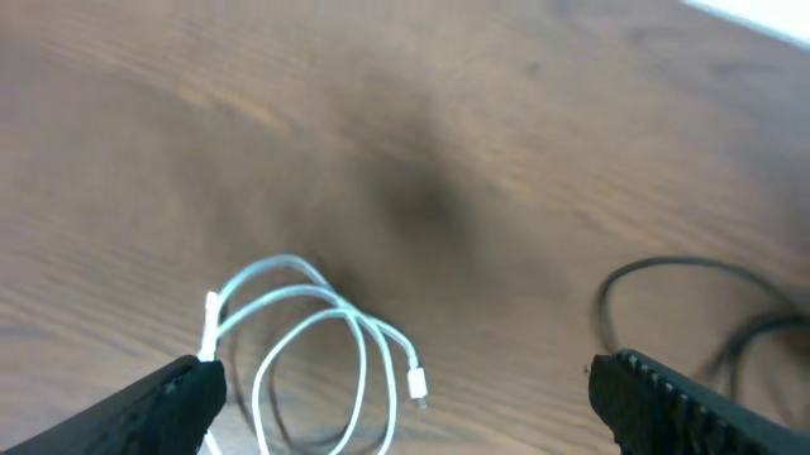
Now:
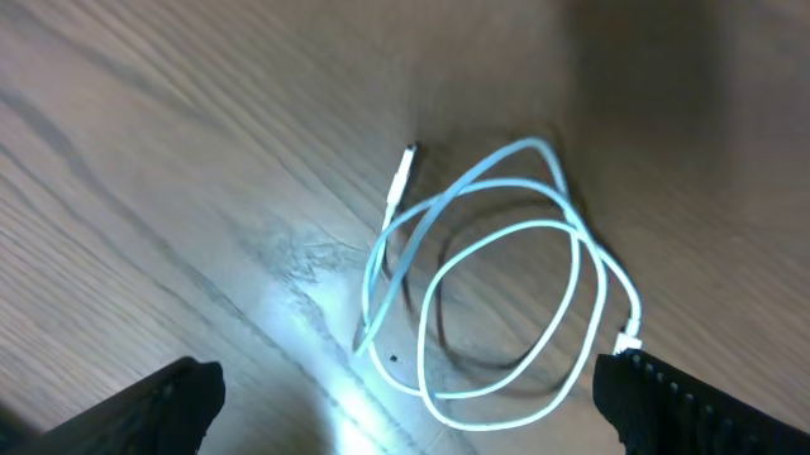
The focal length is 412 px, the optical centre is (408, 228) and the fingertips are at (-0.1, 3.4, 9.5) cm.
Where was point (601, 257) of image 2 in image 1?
[375, 322]
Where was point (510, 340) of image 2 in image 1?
[335, 413]
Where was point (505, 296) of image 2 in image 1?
[320, 379]
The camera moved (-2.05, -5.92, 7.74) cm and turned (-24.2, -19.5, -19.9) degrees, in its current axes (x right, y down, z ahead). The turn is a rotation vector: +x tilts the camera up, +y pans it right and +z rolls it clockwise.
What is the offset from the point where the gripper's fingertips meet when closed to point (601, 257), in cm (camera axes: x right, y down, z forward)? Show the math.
Same point in image 1: (375, 322)
Lens distortion: small
With the camera's turn undone = (375, 322) rotated by (24.2, 19.5, 19.9) degrees = (517, 155)
Parallax in y = 155 − 257 = -102 px
Pixels from centre = 155 − 228 = -73 px
Depth = (focal length × move down − pixels from centre × move ahead) ÷ parallax = (412 × (-5.92) − (-73) × 7.74) ÷ (-102) = (-2439.04 − (-565.02)) ÷ (-102) = -1874.02 ÷ (-102) = 18.4 cm
Right of the camera = (x − centre x) × depth ÷ focal length = (601 − 408) × 18.4 ÷ 412 = 8.6 cm
Down from the camera = (y − centre y) × depth ÷ focal length = (257 − 228) × 18.4 ÷ 412 = 1.3 cm
From the fingertips = (right, down, depth) − fingertips = (8.6, 1.3, 18.4) − (-0.1, 3.4, 9.5) = (8.7, -2.1, 8.9) cm
Between the fingers? no
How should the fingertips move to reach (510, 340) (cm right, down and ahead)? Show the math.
Same point in image 1: (335, 413)
Lens distortion: small
With the camera's turn undone = (335, 413) rotated by (24.2, 19.5, 19.9) degrees = (452, 220)
Parallax in y = 220 − 340 = -120 px
Pixels from centre = 220 − 228 = -8 px
Depth = (focal length × move down − pixels from centre × move ahead) ÷ parallax = (412 × (-5.92) − (-8) × 7.74) ÷ (-120) = (-2439.04 − (-61.92)) ÷ (-120) = -2377.12 ÷ (-120) = 19.8 cm
Right of the camera = (x − centre x) × depth ÷ focal length = (510 − 408) × 19.8 ÷ 412 = 4.9 cm
Down from the camera = (y − centre y) × depth ÷ focal length = (340 − 228) × 19.8 ÷ 412 = 5.4 cm
From the fingertips = (right, down, depth) − fingertips = (4.9, 5.4, 19.8) − (-0.1, 3.4, 9.5) = (5.0, 2.0, 10.3) cm
Between the fingers? no
